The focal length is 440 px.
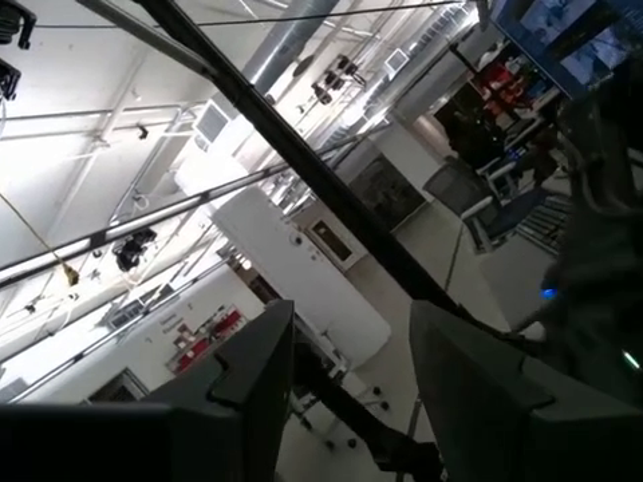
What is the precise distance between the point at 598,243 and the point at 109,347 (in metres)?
5.39

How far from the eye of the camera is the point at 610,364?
28.5 centimetres

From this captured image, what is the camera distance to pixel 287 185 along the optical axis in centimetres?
501.1

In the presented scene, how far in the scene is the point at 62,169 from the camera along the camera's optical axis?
3202 millimetres

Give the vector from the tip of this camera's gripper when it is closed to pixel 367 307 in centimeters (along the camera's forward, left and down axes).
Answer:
(437.2, -46.4, 66.4)

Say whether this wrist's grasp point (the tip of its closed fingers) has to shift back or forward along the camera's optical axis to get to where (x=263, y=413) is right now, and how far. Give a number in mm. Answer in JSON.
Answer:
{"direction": "back", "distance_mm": 37}

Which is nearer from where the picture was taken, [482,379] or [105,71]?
[482,379]

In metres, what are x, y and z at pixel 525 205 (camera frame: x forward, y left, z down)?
(2.891, -1.347, -0.234)

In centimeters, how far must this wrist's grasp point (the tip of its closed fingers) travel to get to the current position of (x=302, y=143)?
58.7

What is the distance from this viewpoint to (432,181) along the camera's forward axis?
3578mm

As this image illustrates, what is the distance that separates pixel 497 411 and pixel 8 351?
18.688 feet

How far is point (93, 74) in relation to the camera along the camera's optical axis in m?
2.79

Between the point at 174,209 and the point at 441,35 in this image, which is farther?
the point at 441,35

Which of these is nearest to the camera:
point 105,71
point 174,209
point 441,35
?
point 105,71

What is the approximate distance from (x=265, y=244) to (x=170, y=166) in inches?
48.22

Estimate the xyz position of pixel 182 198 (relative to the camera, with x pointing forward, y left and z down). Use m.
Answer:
(4.137, 1.335, -0.405)

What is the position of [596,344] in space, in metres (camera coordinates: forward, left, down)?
(0.294, -0.185, 0.070)

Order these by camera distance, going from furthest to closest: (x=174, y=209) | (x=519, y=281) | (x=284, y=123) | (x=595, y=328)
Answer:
(x=174, y=209)
(x=519, y=281)
(x=284, y=123)
(x=595, y=328)

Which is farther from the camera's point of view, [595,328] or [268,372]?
[595,328]

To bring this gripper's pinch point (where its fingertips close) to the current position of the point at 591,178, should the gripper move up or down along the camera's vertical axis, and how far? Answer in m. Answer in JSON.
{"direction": "up", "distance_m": 0.075}

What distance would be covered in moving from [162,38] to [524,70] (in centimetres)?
438.1

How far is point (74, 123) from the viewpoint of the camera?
295.7 centimetres

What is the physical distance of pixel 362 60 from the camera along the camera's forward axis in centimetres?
498.9

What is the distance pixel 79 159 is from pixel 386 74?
3346 millimetres

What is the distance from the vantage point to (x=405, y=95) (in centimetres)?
495.7

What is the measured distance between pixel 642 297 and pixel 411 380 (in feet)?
11.33

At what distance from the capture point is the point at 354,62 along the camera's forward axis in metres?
5.00
